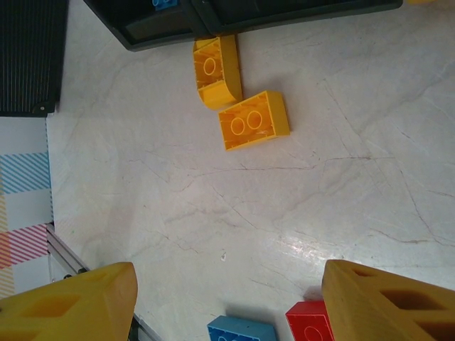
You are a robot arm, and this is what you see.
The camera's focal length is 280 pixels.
To pan the camera from the yellow lego @ (218, 83) toward the red lego @ (308, 322), which way should it turn, right or left? Right
If the red lego @ (308, 322) slides right in the image, does the sideways gap between it and the yellow lego @ (218, 83) get smaller? No
